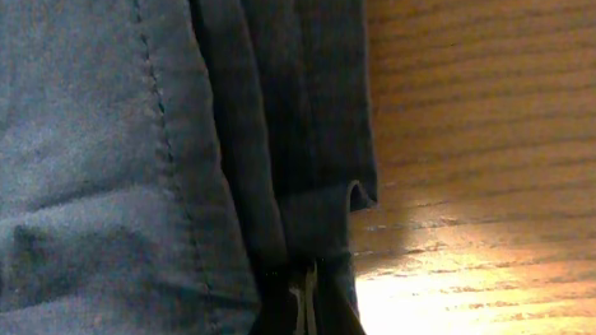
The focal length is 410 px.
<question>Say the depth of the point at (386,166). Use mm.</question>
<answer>Around 88 millimetres.</answer>
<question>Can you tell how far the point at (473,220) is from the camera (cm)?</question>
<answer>Around 8.9 centimetres.</answer>
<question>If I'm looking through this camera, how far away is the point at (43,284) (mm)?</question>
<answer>Around 107 millimetres.</answer>
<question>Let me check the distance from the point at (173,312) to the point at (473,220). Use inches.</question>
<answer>Around 2.9 inches.</answer>
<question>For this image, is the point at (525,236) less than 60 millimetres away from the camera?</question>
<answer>Nope.</answer>
